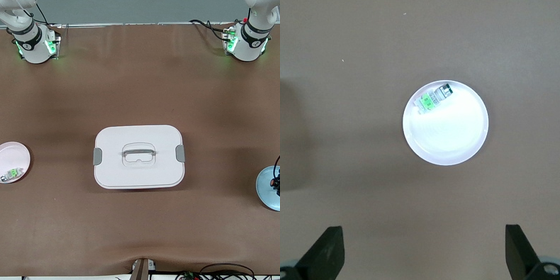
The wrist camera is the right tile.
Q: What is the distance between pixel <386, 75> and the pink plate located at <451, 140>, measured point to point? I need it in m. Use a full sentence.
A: The straight-line distance between pixel <386, 75> and the pink plate located at <451, 140> is 0.202 metres.
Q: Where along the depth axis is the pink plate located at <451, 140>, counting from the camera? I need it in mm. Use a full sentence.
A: From the viewpoint of this photo, the pink plate located at <451, 140> is 607 millimetres away.
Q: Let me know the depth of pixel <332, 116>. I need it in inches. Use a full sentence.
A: The estimated depth of pixel <332, 116> from the camera is 24.9 inches.
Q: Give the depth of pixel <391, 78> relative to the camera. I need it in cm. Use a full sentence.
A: From where the picture was taken, pixel <391, 78> is about 60.2 centimetres away.
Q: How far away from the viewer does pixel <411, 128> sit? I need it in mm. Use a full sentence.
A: The estimated depth of pixel <411, 128> from the camera is 609 millimetres.
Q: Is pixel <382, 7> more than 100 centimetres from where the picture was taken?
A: No.
